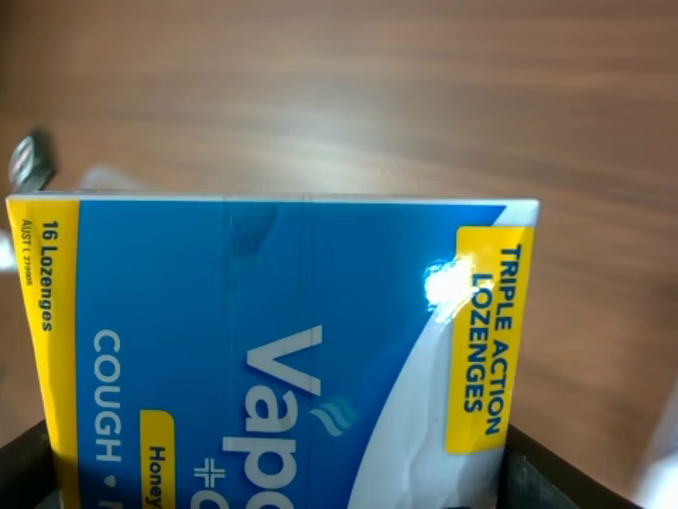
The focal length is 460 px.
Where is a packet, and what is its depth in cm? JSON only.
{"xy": [278, 334], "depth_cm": 6.9}
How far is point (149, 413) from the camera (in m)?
0.070
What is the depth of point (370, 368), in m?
0.068
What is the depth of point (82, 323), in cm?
7.0
